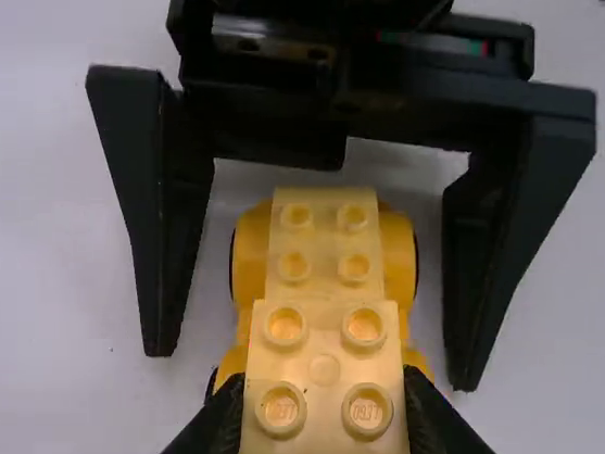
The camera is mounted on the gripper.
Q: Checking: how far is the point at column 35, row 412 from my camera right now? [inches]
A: About 5.3 in from the camera.
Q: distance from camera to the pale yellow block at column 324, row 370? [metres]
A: Close to 0.085 m.
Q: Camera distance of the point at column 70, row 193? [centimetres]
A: Roughly 18.2 cm.
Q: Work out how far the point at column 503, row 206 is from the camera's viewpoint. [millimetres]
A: That's 115 mm.
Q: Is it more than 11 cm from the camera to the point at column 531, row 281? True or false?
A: True
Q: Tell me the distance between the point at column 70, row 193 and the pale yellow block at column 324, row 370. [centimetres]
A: It comes to 14.7 cm.
